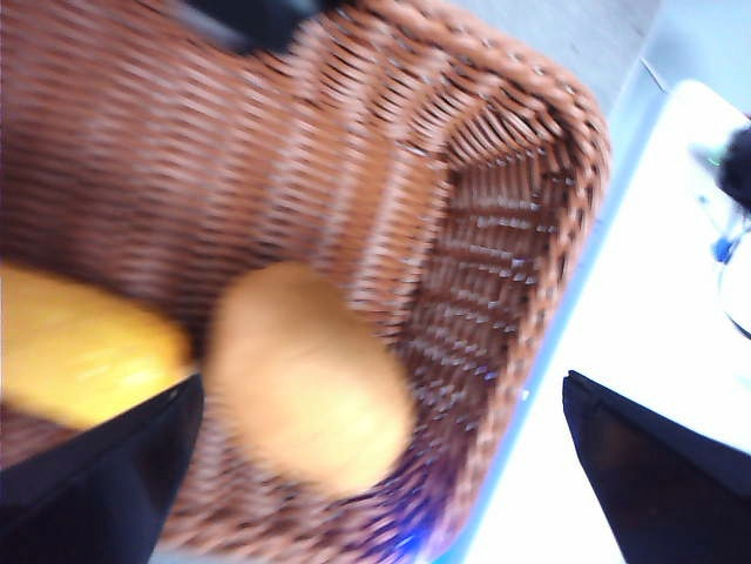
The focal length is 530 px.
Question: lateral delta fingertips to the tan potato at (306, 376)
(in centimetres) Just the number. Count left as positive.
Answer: 3.0

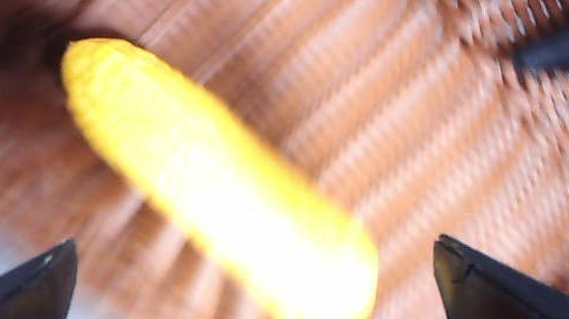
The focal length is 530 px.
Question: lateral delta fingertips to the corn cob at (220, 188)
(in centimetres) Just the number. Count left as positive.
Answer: 1.5

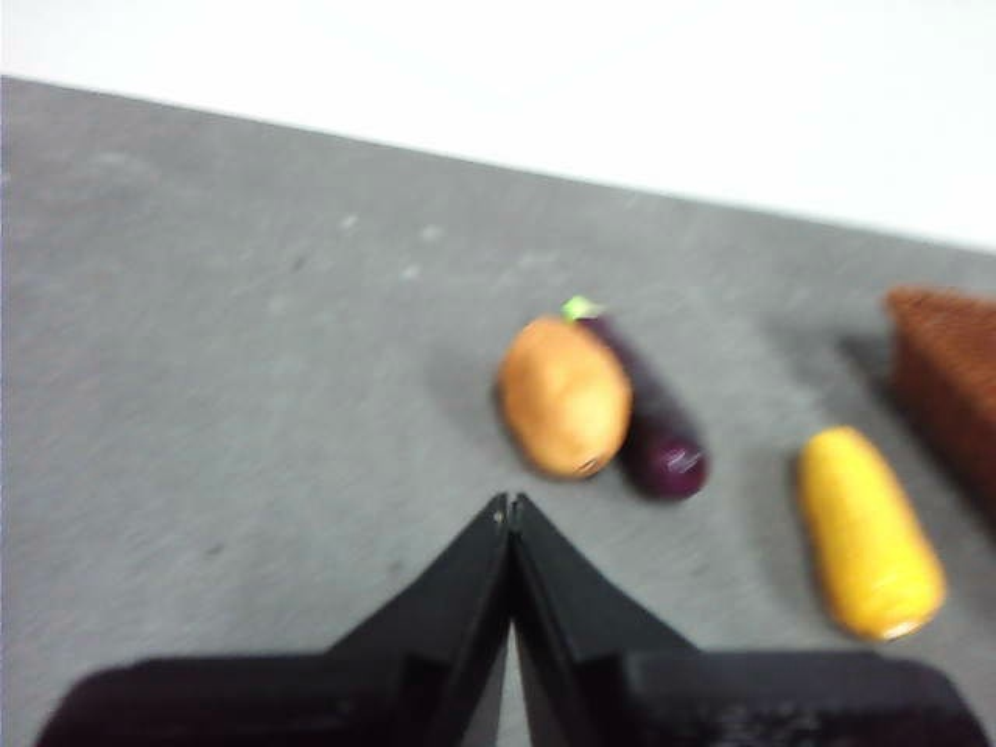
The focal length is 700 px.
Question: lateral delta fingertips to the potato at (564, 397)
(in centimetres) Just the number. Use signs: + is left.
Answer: -2.7

